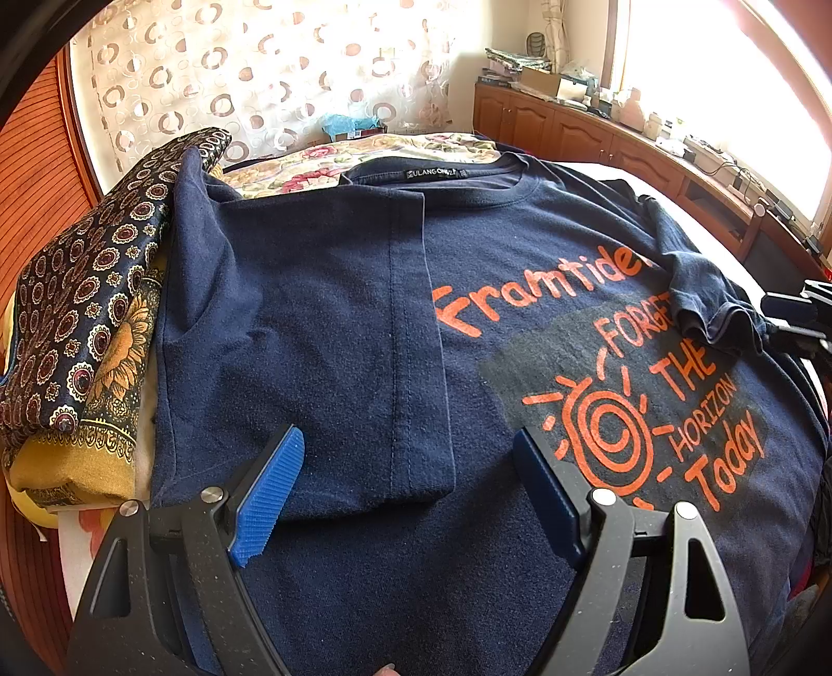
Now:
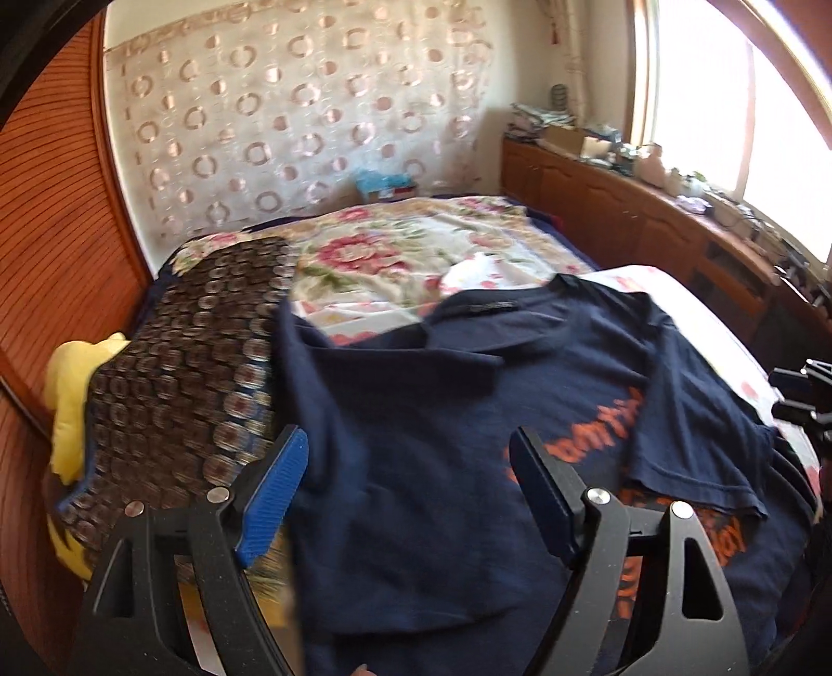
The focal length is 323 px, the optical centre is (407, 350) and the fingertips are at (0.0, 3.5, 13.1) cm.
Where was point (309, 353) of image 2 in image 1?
[214, 205]
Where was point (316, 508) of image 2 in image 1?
[183, 346]
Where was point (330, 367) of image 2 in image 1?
[236, 219]
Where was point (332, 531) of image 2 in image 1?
[199, 375]
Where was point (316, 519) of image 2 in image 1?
[182, 358]
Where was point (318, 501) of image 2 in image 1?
[188, 337]
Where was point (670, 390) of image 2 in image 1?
[648, 255]
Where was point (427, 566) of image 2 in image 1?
[312, 424]
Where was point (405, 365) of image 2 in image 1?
[317, 206]
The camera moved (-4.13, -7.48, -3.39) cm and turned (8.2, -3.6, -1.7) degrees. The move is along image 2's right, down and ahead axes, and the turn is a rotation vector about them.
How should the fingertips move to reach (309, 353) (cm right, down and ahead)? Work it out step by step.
Match in image 1: (214, 205)
Lens distortion: too large to triangulate
Estimated depth ≈ 22.1 cm
Right of the camera ≈ -7.0 cm
Down from the camera ≈ 0.2 cm
From the fingertips = (right, down, depth) - fingertips = (-7.0, 0.2, 22.1) - (0.0, 3.5, 13.1) = (-7.0, -3.3, 9.0) cm
Would closing now pinch that exact spot? no
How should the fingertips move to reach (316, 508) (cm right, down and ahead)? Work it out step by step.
Match in image 1: (183, 346)
Lens distortion: too large to triangulate
Estimated depth ≈ 15.9 cm
Right of the camera ≈ -5.1 cm
Down from the camera ≈ 8.8 cm
From the fingertips = (right, down, depth) - fingertips = (-5.1, 8.8, 15.9) - (0.0, 3.5, 13.1) = (-5.1, 5.3, 2.8) cm
Would closing now pinch that exact spot? no
